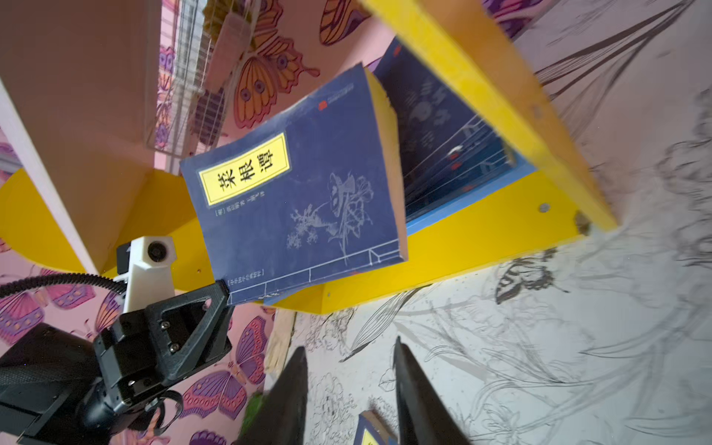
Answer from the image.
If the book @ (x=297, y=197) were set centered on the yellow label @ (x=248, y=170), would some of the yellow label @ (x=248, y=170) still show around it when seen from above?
No.
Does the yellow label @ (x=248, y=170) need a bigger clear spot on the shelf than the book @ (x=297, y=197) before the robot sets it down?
No.
